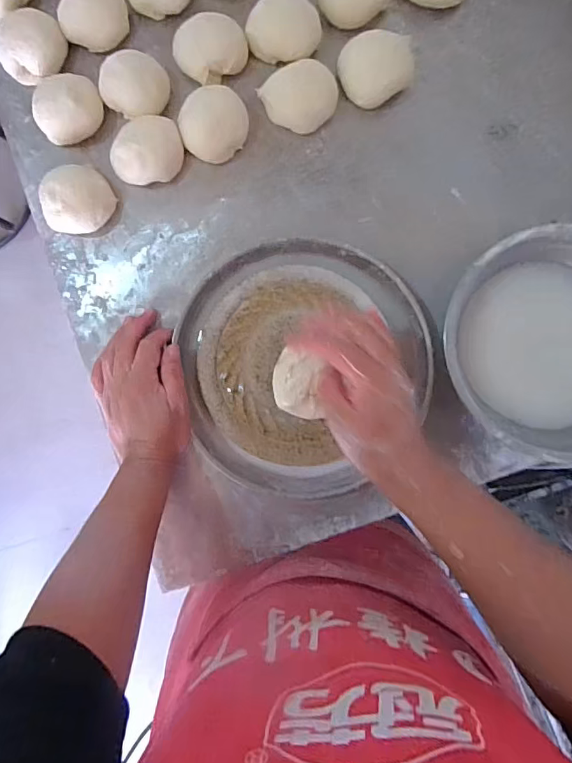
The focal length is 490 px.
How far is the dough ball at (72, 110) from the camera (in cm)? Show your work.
Edge pixels: (67, 72), (67, 147)
Actual size ≈ 7.4 cm
Size in the image = 147 - 72 = 75 px
Depth = focal length * actual size / size in the image = 490 * 7.4 / 75 = 48.3 cm
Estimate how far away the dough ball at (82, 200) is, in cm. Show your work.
Edge pixels: (38, 200), (117, 200)
Actual size ≈ 7.8 cm
Size in the image = 117 - 38 = 79 px
Depth = focal length * actual size / size in the image = 490 * 7.8 / 79 = 48.4 cm
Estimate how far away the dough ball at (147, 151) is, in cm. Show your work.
Edge pixels: (109, 152), (184, 152)
Actual size ≈ 7.5 cm
Size in the image = 184 - 109 = 75 px
Depth = focal length * actual size / size in the image = 490 * 7.5 / 75 = 49.0 cm
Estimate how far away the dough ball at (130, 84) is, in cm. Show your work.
Edge pixels: (98, 84), (170, 84)
Actual size ≈ 7.2 cm
Size in the image = 170 - 98 = 72 px
Depth = focal length * actual size / size in the image = 490 * 7.2 / 72 = 49.0 cm
